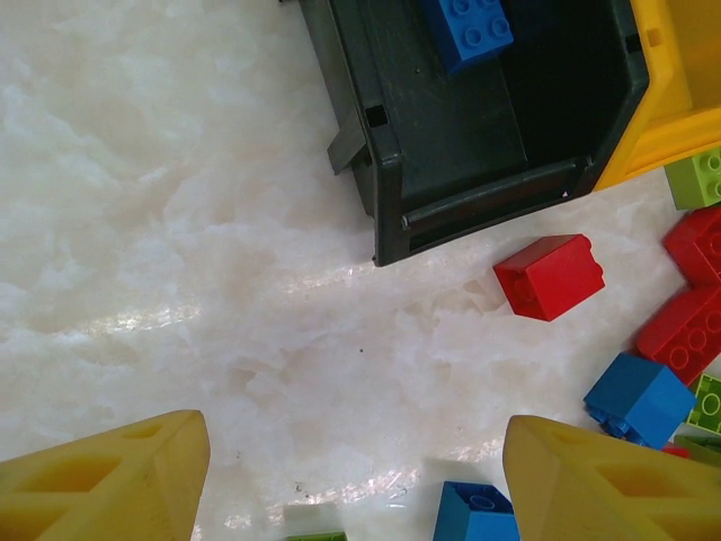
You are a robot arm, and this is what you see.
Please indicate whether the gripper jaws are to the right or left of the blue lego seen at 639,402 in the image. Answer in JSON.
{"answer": "left"}
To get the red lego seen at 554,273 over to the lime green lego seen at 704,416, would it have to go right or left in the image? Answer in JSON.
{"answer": "right"}
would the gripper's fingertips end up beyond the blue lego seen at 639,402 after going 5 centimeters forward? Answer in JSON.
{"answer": false}
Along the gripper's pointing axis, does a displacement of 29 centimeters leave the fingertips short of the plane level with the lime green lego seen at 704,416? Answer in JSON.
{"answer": false}
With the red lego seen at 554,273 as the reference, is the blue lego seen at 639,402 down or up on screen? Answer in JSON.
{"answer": "down"}
